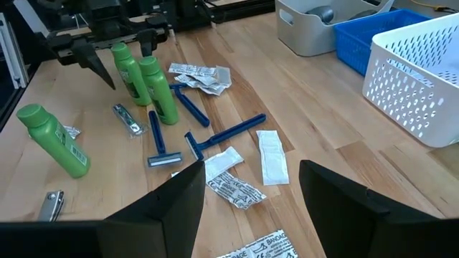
In a left-right mirrored copy of the photo, which side of the small green bottle at <156, 84> is the ribbed cap at <32, 115> on, right or left? -> right
From the camera's view, which way should the ribbed cap at <32, 115> be slid if it is meant to get closer to the small green bottle at <156, 84> sideways: left or right? -> right
Suppose a fan blew on the white bin at <306, 35> from the side that faces the centre of the picture. Which way would it get pushed, right or left? -> right
